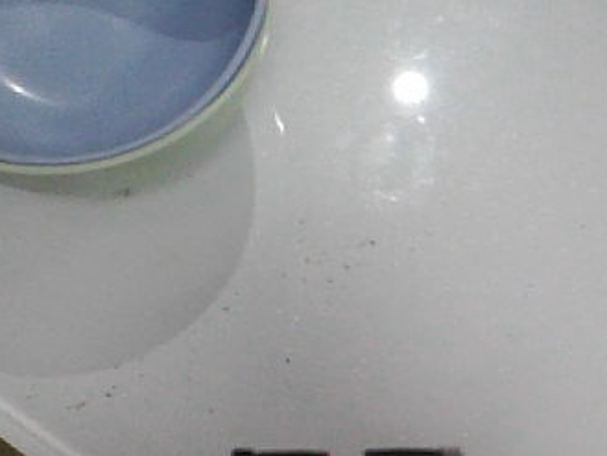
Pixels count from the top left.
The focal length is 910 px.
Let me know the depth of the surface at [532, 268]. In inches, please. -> Approximately 12.7 inches
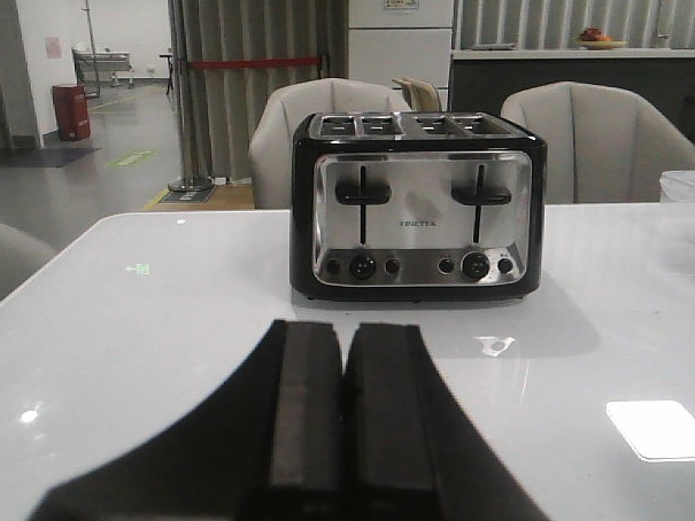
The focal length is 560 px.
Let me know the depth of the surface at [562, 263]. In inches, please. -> Approximately 28.0 inches
